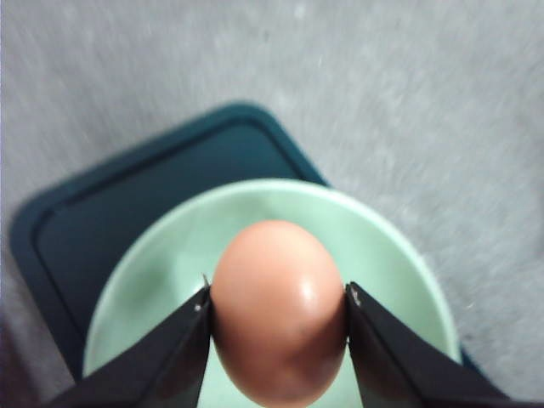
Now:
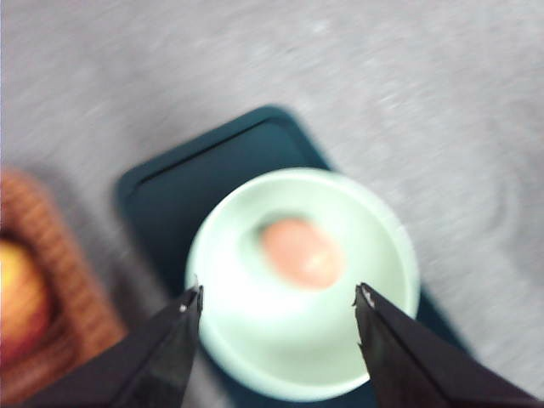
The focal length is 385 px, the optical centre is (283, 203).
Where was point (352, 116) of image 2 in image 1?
[346, 113]
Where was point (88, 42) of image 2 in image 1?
[4, 33]
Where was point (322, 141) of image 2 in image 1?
[310, 146]
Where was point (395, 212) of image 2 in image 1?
[412, 237]
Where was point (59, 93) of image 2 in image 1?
out of view
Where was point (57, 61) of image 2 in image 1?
out of view
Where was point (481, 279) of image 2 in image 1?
[535, 323]
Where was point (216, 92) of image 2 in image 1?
[168, 88]
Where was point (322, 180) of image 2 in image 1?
[311, 194]
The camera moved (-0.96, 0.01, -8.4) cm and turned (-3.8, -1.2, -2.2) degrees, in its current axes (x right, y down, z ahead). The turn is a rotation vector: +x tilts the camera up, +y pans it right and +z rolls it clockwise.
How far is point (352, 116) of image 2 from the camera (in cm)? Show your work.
Same point in image 1: (346, 113)
Lens distortion: small
Without the rotation = (346, 113) rotated by (3.8, 1.2, 2.2) degrees = (359, 88)
Disparity in y = 88 − 116 = -28 px
Pixels from centre = 88 − 203 = -115 px
Depth = (focal length × move down − pixels from centre × move ahead) / disparity = (385 × 0.01 − (-115) × (-8.4)) / (-28) = (3.85 − 966) / (-28) = -962.15 / (-28) = 34.4 cm
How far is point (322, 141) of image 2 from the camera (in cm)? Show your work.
Same point in image 1: (310, 146)
Lens distortion: small
Without the rotation = (310, 146) rotated by (3.8, 1.2, 2.2) degrees = (321, 121)
Disparity in y = 121 − 141 = -20 px
Pixels from centre = 121 − 203 = -82 px
Depth = (focal length × move down − pixels from centre × move ahead) / disparity = (385 × 0.01 − (-82) × (-8.4)) / (-20) = (3.85 − 688.8) / (-20) = -684.95 / (-20) = 34.2 cm
